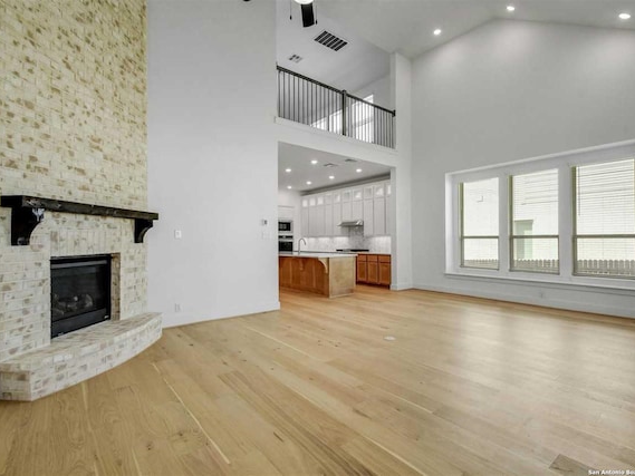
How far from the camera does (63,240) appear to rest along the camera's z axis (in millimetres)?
2969

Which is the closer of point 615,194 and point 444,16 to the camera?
point 615,194

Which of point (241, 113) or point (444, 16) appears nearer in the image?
point (241, 113)

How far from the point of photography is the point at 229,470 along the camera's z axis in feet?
5.27

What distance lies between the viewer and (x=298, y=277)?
7.58 m

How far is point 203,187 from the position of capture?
4572mm

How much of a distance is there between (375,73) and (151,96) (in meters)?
6.28

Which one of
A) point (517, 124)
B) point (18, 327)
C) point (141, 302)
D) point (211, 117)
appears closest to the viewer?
point (18, 327)

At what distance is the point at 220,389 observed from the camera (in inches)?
98.3

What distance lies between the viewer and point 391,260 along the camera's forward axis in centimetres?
763

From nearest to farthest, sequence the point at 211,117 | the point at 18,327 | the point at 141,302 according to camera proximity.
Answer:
the point at 18,327, the point at 141,302, the point at 211,117

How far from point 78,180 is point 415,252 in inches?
248

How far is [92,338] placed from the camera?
9.72ft

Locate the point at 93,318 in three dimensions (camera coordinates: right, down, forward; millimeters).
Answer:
(-2260, 812, 3390)

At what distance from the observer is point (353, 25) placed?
6502 millimetres

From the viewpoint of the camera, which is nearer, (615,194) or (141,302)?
(141,302)

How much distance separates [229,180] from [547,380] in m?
4.32

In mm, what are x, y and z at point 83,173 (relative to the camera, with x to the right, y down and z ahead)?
(-2242, -620, 3221)

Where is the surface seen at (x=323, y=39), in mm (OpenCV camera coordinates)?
(131, -4360, 7219)

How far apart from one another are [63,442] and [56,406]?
1.84ft

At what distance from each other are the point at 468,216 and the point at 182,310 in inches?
222

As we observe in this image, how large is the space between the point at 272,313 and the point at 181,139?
279cm

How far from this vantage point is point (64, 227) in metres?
2.98
